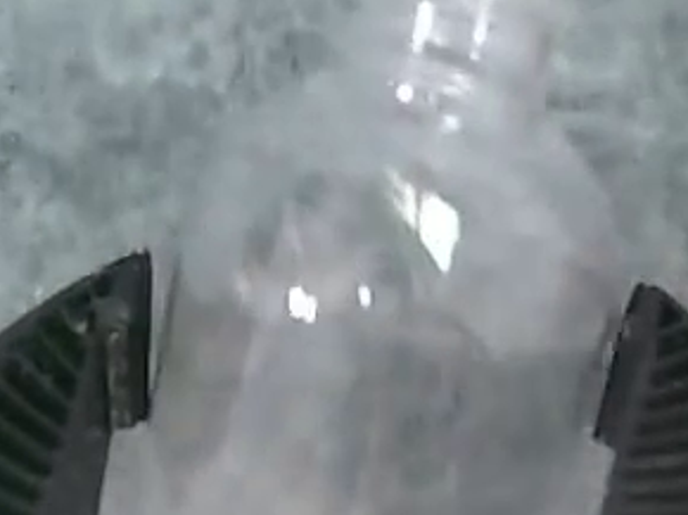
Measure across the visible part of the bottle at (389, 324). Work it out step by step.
Physical span ≈ 5.0 cm
Edges: (175, 276), (587, 370)
Span in pixels = sqrt((587 - 175)^2 + (370 - 276)^2) = 423 px
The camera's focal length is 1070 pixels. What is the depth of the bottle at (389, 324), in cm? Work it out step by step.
Depth = focal length * physical span / span in pixels = 1070 * 5.0 / 423 = 12.6 cm
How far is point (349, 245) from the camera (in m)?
0.123
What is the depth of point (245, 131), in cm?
12.4
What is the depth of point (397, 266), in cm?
12.5
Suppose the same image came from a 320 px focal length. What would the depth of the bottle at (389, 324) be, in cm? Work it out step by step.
Depth = focal length * physical span / span in pixels = 320 * 5.0 / 423 = 3.8 cm
